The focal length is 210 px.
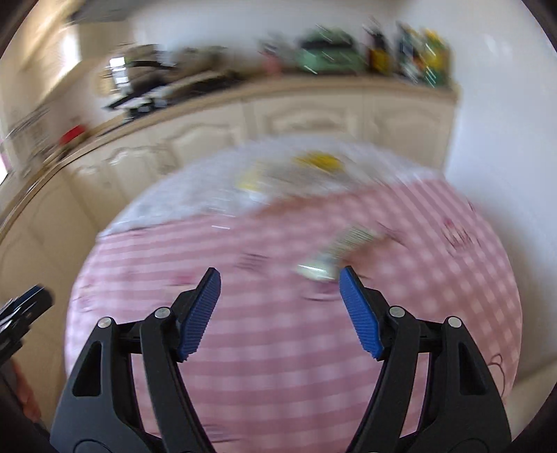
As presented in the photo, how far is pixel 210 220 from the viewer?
0.25 m

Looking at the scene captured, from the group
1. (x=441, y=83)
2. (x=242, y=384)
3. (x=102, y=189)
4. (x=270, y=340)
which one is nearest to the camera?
(x=242, y=384)

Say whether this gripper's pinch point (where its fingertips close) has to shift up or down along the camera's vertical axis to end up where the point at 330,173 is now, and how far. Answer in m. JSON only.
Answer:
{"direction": "up", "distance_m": 0.086}

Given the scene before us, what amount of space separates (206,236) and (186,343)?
177 millimetres

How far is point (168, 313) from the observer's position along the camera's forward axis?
70 millimetres

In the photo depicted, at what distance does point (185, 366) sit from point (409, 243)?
22.9cm

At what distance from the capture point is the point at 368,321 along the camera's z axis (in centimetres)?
7.2

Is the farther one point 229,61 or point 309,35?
point 229,61

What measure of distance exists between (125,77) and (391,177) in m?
1.20

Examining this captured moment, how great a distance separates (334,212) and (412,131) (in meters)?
0.68

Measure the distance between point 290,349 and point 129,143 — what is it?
3.149 ft

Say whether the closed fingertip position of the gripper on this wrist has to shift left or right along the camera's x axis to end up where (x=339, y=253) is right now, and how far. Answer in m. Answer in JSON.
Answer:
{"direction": "right", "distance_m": 0.054}

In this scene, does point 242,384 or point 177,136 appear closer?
point 242,384

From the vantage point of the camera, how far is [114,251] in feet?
0.75

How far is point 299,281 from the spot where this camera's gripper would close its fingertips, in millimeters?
53

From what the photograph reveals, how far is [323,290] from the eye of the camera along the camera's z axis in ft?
0.54

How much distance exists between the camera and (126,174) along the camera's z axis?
82.0 cm

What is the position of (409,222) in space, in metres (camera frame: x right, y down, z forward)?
(0.142, 0.008, 0.206)

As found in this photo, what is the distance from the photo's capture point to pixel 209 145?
0.74 meters

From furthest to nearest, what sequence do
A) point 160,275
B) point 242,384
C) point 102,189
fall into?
point 102,189 → point 160,275 → point 242,384

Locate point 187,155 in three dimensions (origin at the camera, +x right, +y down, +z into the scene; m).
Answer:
(-0.360, -0.231, 0.765)

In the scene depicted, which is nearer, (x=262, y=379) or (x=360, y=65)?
(x=262, y=379)

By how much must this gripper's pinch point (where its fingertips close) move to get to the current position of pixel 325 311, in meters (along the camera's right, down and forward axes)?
(0.034, 0.038, 0.023)

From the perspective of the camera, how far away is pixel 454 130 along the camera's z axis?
613 mm

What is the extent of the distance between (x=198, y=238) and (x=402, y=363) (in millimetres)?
226

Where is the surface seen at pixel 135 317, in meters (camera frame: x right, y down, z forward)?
(-0.139, 0.100, 0.156)

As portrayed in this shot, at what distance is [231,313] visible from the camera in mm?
159
